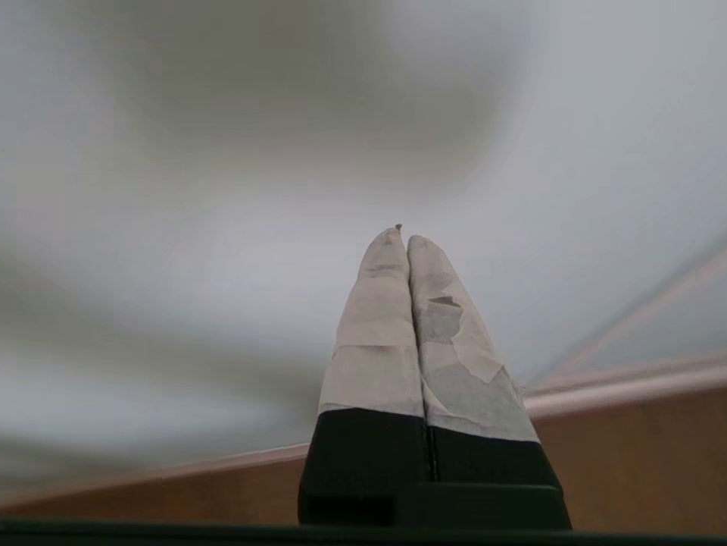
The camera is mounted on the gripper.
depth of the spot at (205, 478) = 85 cm
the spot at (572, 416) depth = 94 cm
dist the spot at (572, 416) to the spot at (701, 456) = 25 cm
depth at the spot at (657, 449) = 93 cm
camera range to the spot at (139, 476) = 81 cm
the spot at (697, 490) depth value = 90 cm
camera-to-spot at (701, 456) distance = 93 cm
